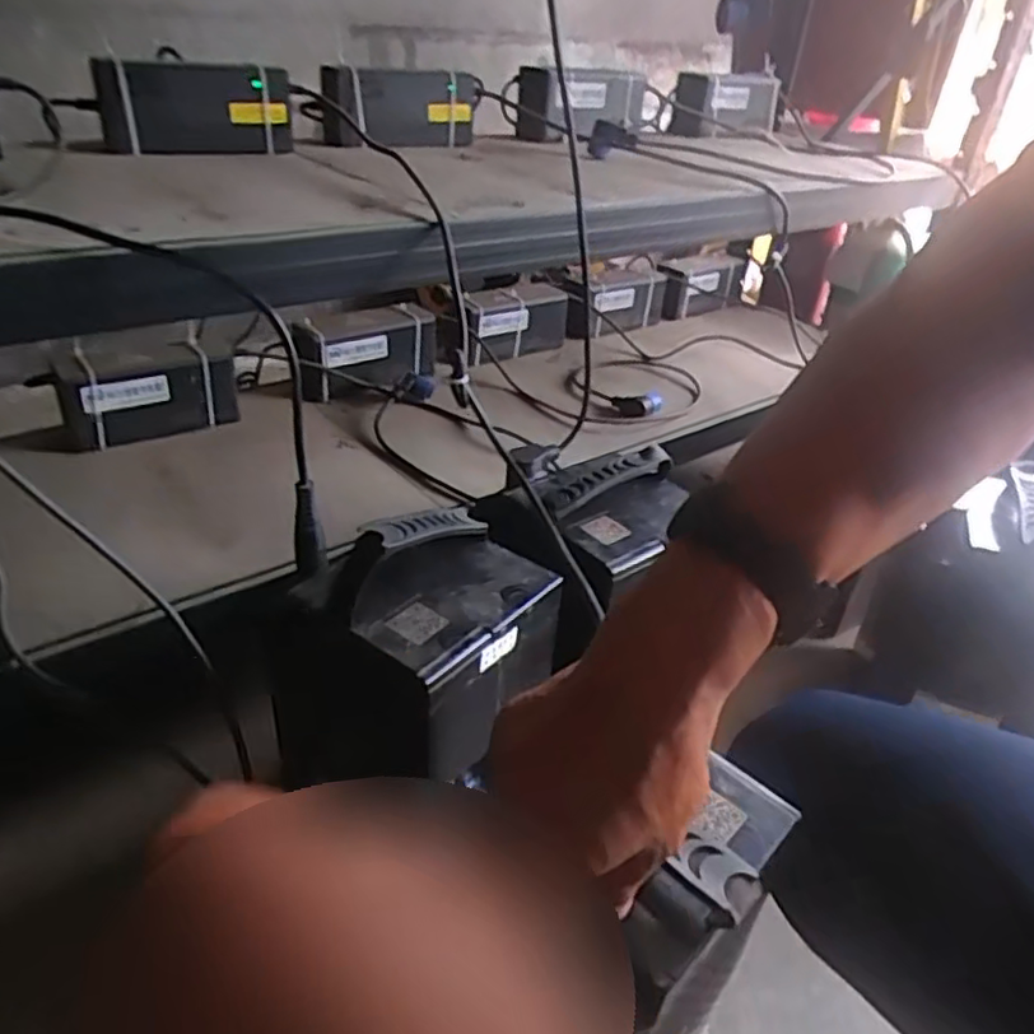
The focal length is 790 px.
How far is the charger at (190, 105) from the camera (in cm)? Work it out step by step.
Opposite edges: (96, 105), (289, 105)
Actual span ≈ 18.8 cm
Apparent span = 289 - 96 = 193 px
Depth = focal length × actual span / apparent span = 790 × 18.8 / 193 = 77.0 cm
